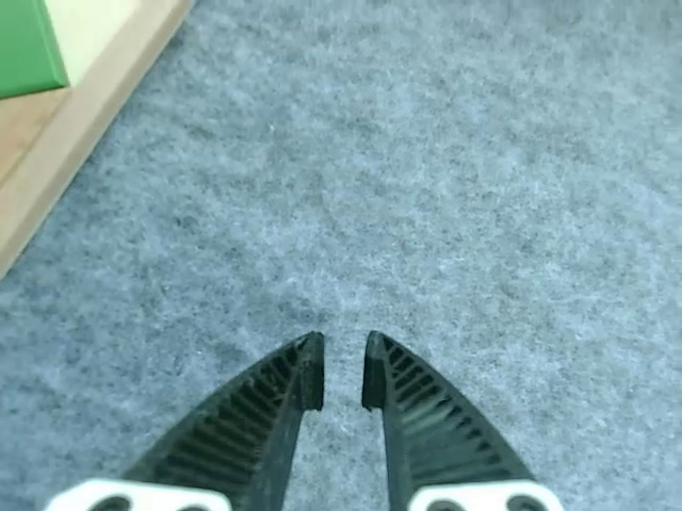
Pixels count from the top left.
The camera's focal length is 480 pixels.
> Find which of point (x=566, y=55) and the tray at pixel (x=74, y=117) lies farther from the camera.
Point (x=566, y=55)
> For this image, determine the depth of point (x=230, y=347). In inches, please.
Around 5.5 in
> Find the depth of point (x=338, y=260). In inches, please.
Around 6.0 in
